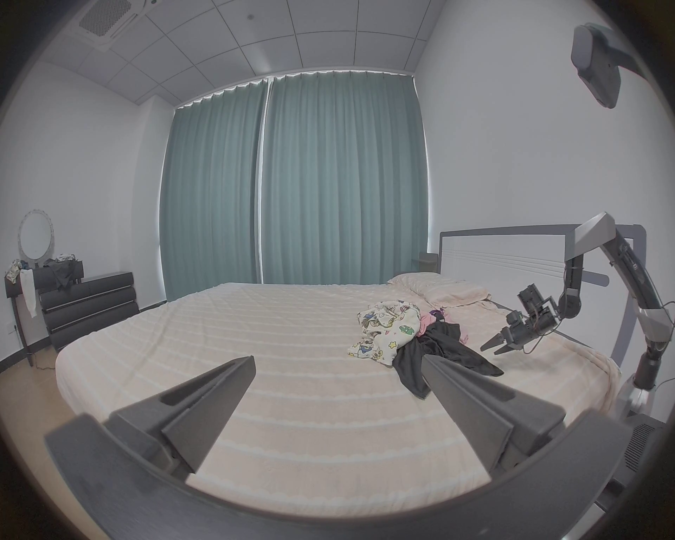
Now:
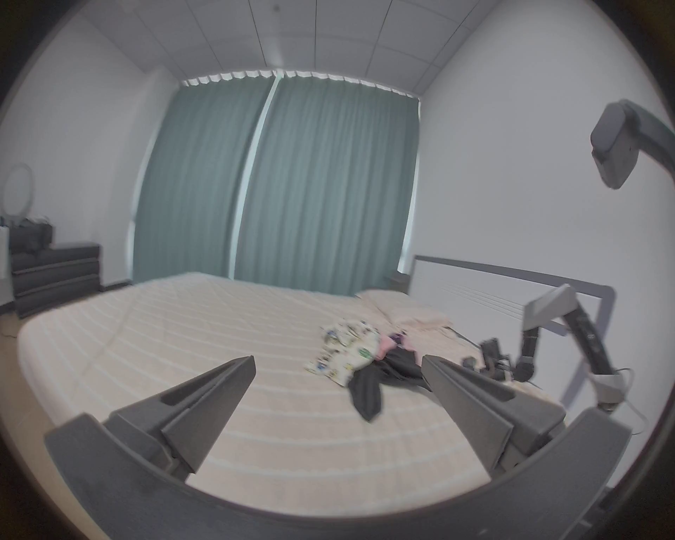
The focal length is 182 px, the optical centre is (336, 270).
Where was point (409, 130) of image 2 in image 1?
[410, 108]
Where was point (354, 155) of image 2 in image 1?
[360, 144]
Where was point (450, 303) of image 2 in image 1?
[485, 273]
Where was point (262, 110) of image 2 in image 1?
[262, 119]
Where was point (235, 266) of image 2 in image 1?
[264, 272]
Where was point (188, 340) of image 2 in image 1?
[228, 342]
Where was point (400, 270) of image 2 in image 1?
[428, 251]
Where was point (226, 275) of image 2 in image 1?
[257, 281]
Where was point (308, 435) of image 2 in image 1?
[360, 417]
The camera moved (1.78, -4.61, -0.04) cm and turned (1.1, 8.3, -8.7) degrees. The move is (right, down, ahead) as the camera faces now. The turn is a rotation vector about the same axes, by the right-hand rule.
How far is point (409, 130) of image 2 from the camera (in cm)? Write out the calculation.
Match in image 1: (410, 108)
Lens distortion: too large to triangulate
Depth by eye ≈ 175.4 cm
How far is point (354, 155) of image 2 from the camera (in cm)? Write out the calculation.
Match in image 1: (360, 144)
Lens distortion: too large to triangulate
Depth by eye ≈ 174.7 cm
